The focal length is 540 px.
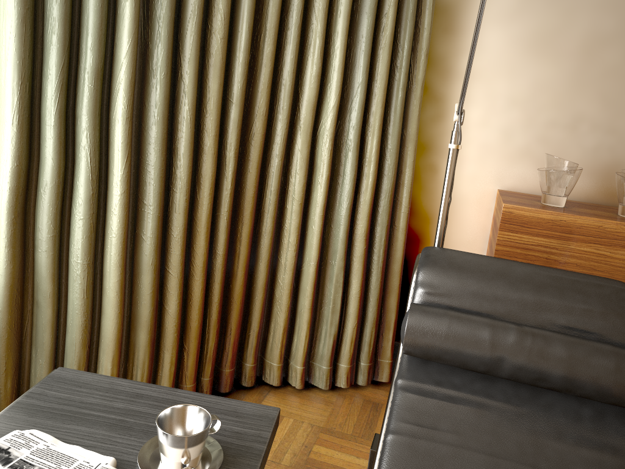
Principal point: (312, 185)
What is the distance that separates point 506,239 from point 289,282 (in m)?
0.83

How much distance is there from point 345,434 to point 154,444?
114 centimetres

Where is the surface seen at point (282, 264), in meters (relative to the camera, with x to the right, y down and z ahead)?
(-0.12, 0.31, 2.12)

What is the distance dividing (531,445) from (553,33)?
167 centimetres

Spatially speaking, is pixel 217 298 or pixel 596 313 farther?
pixel 217 298

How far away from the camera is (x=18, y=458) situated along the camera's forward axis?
0.90 metres

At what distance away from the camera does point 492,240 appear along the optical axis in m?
2.15

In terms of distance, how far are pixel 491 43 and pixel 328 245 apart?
3.65 ft

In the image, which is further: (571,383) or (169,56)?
(169,56)

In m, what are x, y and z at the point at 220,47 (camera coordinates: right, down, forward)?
(-0.30, -0.45, 1.77)

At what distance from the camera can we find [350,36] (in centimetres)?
206

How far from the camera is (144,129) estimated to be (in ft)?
5.59

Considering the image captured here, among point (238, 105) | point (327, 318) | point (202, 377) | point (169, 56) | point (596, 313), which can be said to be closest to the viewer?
point (596, 313)

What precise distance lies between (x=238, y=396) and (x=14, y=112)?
1.32 metres

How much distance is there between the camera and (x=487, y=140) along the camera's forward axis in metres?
2.35

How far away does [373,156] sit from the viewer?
213cm

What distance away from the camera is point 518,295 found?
1408 mm

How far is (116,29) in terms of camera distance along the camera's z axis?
1.61 m

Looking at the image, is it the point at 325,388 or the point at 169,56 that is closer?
the point at 169,56

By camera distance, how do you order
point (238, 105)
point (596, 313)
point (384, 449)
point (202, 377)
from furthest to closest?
point (202, 377)
point (238, 105)
point (596, 313)
point (384, 449)

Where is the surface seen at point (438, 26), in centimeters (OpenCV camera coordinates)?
(55, -70, 236)

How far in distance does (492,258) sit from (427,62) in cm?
113

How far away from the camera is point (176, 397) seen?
1.16 metres
